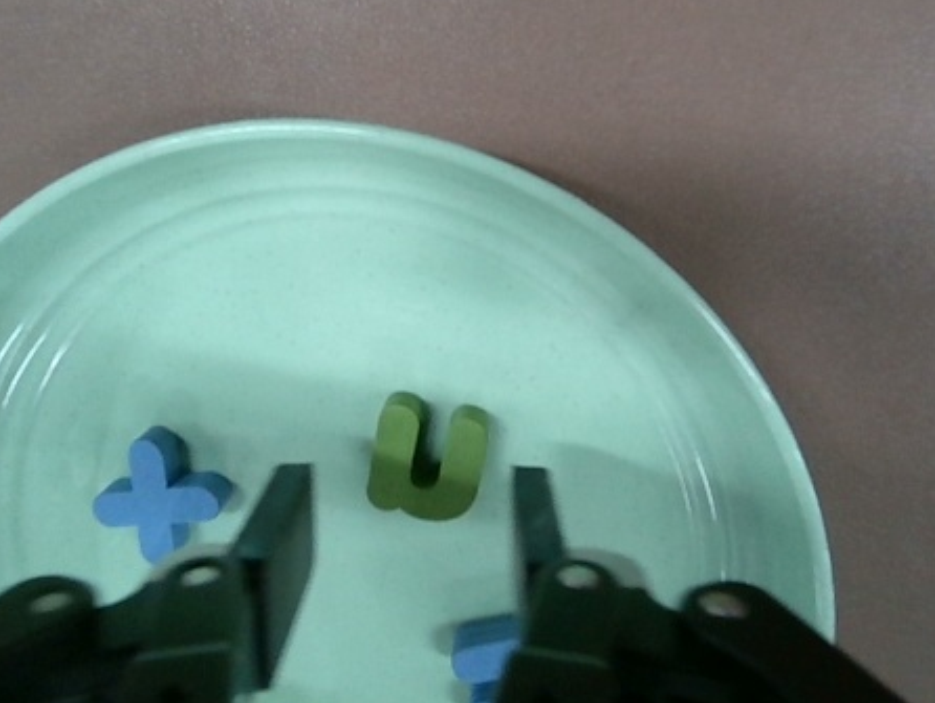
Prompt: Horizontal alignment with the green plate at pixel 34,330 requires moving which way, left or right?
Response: left

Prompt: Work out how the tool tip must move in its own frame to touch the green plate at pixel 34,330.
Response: left by 8.1 cm, then up by 4.0 cm, then forward by 1.3 cm

